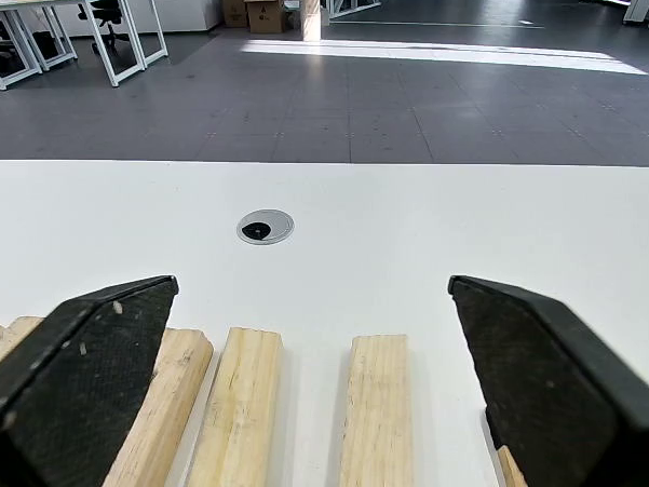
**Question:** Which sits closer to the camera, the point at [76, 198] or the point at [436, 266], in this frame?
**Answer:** The point at [436, 266].

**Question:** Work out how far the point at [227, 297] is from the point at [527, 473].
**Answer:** 241 mm.

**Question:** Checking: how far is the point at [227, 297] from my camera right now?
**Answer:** 269 mm.

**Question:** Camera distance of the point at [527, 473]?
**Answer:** 60 mm.

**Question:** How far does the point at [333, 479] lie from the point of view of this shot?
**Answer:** 172 mm.

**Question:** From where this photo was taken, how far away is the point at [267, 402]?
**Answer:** 181 mm.

